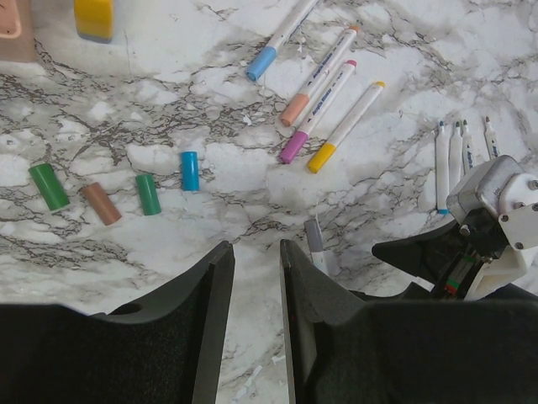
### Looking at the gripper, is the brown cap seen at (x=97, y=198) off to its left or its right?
Left

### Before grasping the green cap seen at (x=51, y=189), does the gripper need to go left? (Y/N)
Y

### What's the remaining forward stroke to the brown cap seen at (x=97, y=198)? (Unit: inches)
3 in

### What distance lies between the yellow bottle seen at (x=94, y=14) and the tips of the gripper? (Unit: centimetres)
17 cm

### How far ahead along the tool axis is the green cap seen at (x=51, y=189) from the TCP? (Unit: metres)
0.06 m

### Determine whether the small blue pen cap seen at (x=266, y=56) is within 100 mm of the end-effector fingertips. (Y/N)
N

